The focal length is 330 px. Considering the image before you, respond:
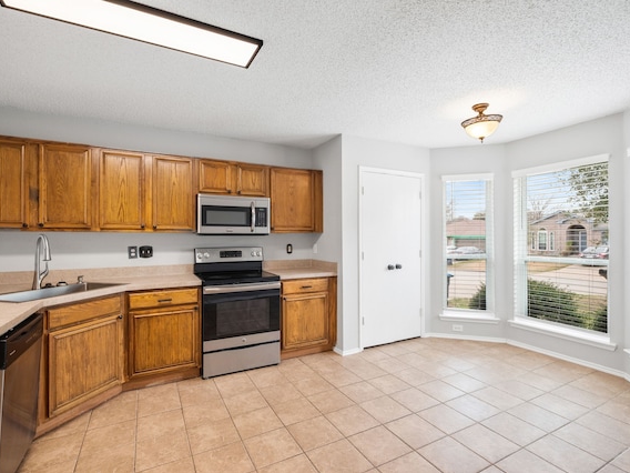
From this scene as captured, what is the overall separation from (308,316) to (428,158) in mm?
2608

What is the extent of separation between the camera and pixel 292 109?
9.80 feet

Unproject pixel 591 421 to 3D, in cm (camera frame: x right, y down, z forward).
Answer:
(201, 134, 237)

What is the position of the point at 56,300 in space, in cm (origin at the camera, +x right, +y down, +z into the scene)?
(-179, 44, 223)

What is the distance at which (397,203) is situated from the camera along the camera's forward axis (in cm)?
409

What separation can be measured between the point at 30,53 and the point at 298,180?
2.54 m

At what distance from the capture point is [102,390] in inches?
101

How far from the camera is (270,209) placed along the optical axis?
3751 millimetres

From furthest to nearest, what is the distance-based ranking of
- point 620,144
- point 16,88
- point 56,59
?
point 620,144
point 16,88
point 56,59

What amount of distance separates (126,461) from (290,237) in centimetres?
277

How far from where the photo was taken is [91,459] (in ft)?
6.43

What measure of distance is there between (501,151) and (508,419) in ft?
10.2

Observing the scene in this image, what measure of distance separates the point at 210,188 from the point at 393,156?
2.24 metres

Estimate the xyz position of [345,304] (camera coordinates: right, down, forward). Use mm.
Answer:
(349, 781, 3732)

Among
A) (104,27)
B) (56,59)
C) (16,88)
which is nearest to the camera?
(104,27)

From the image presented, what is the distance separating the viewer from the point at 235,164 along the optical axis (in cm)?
358

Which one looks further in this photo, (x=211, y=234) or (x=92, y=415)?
(x=211, y=234)

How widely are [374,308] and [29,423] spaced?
315 centimetres

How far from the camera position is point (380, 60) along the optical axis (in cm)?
216

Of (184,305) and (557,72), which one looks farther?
(184,305)

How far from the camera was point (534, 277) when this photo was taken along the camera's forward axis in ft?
12.9

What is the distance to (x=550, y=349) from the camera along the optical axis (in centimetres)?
368

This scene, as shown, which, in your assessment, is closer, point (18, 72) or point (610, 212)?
point (18, 72)
